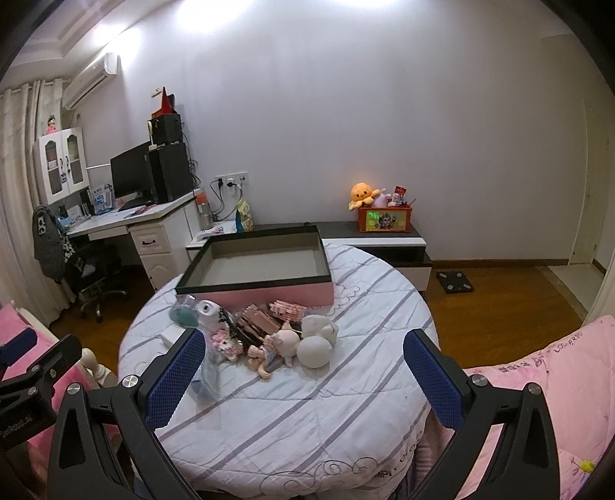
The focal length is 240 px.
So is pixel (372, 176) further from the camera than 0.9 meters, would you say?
yep
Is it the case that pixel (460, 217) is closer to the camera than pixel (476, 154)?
nope
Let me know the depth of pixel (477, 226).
1.45 meters, roughly.
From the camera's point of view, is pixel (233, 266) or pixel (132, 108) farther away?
Probably pixel (132, 108).
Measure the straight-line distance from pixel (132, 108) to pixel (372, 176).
About 1.97 meters.
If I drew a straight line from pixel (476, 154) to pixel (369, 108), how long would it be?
~0.82 meters
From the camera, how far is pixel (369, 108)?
It's 1.19 meters away.
